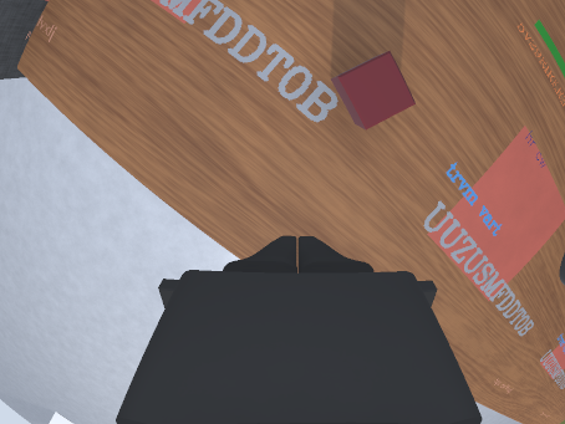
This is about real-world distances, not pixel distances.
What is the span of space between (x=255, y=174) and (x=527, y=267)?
11.18 inches

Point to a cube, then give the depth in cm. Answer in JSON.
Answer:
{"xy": [373, 91], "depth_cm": 15.2}

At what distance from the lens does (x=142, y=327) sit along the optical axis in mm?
1101

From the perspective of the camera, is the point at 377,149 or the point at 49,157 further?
the point at 49,157

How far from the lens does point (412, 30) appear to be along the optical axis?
165 mm

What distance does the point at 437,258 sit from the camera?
0.231 m

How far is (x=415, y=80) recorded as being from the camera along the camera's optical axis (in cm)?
17.9

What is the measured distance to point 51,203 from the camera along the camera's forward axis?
90.2cm

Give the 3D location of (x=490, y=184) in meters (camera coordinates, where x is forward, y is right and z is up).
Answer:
(0.204, 0.170, 0.022)

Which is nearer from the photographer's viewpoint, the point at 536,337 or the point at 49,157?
the point at 536,337

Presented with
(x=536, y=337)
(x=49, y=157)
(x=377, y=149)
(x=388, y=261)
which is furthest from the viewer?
(x=49, y=157)

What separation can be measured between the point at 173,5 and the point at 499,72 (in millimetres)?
244

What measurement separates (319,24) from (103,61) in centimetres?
15.8

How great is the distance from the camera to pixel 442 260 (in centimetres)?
23.2

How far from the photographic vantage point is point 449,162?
0.199 m

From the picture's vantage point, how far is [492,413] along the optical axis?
1422 millimetres

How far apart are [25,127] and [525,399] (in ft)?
5.258

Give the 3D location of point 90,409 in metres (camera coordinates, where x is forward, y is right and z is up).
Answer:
(1.510, -1.383, -1.402)
